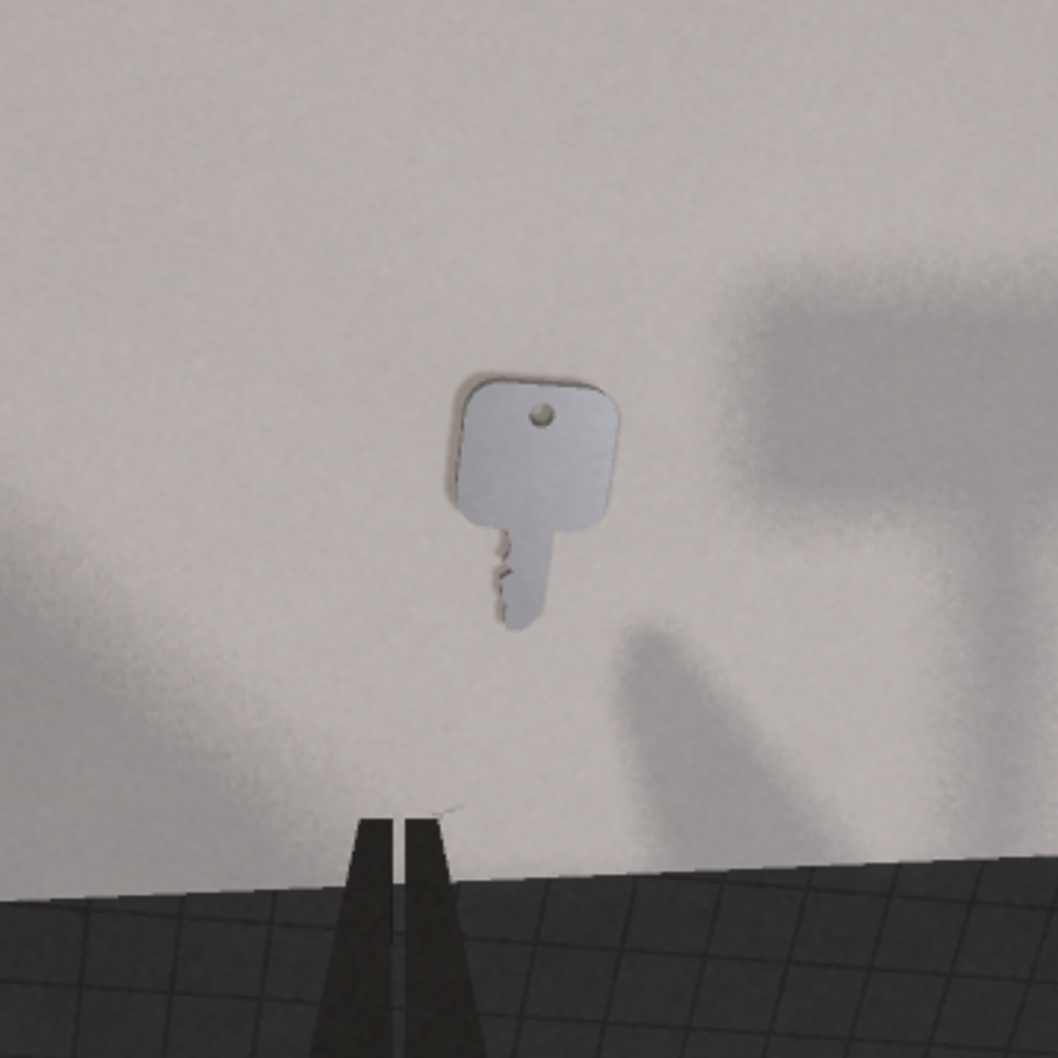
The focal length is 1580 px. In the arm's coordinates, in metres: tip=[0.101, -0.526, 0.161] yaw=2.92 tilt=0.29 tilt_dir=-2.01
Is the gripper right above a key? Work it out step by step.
Key: pixel (533, 474)
Going straight down, the gripper lands at: (350, 421)
Gap right in the image: about 0.029 m
Gap up in the image: about -0.008 m
Image right, in the arm's axes = (cos(yaw), sin(yaw)) = (cos(2.92), sin(2.92)) = (-0.976, 0.220)
Image up, in the arm's axes = (-sin(yaw), cos(yaw)) = (-0.220, -0.976)
Move = gap right * image right + gap up * image up = 0.029 * (-0.976, 0.220) + (-0.008) * (-0.220, -0.976) = (-0.027, 0.014) m
New position = tip + move = (0.101, -0.526) + (-0.027, 0.014) = (0.074, -0.512) m
Distance to move = sqrt((-0.027)^2 + 0.014^2) = 0.030 m
Lined up (within 0.02 m)? 0.030 >= 0.02, so no
